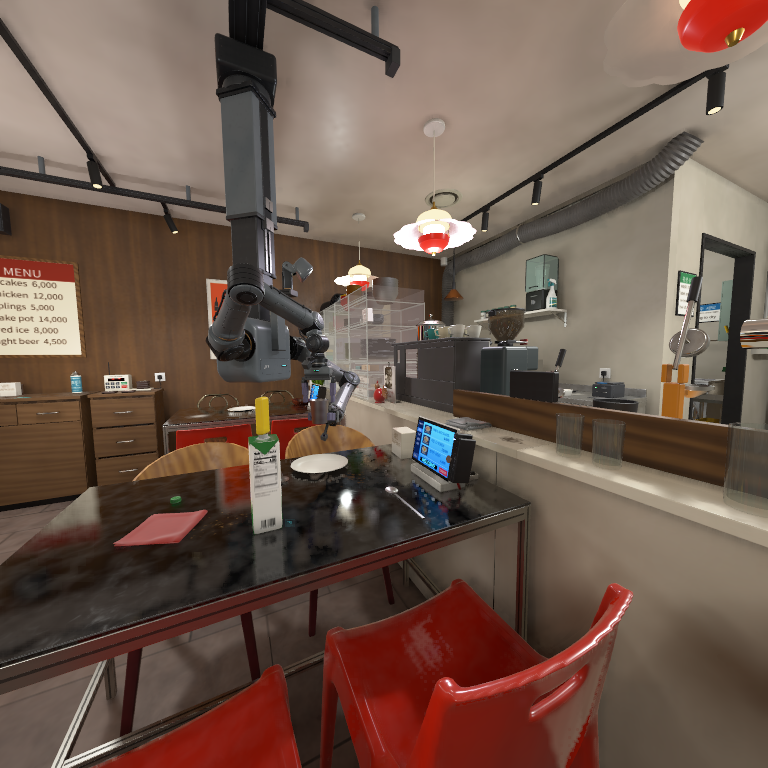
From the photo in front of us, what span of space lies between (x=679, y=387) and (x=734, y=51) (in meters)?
0.944

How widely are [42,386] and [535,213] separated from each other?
4845 millimetres

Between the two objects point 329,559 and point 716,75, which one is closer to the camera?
point 329,559

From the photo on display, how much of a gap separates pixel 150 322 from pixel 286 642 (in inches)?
121.03

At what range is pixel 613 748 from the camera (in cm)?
73.1

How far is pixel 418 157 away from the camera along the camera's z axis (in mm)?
2162

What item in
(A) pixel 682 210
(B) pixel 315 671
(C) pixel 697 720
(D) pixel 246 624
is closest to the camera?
(C) pixel 697 720

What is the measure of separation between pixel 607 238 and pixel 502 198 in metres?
0.924

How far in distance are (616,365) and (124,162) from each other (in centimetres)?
403.1

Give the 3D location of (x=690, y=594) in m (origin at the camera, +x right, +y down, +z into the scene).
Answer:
(0.592, 0.407, 0.591)

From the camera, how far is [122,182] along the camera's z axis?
242.8cm

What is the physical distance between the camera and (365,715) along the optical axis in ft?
2.022

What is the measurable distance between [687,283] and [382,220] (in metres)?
2.610

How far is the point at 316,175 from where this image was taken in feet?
7.747

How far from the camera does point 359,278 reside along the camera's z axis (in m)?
3.011

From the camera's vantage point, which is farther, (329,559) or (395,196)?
(395,196)

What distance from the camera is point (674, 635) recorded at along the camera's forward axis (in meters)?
0.616

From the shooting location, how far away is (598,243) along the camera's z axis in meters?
2.586

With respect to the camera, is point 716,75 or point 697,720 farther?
point 716,75

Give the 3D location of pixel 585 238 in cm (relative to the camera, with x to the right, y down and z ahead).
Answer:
(176.5, -127.4, 267.9)

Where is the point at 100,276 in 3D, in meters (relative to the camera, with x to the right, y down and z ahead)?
(-2.619, -0.993, 2.827)

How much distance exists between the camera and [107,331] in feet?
9.435

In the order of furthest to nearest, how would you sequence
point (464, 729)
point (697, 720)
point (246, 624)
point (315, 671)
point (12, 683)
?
point (315, 671)
point (246, 624)
point (697, 720)
point (12, 683)
point (464, 729)
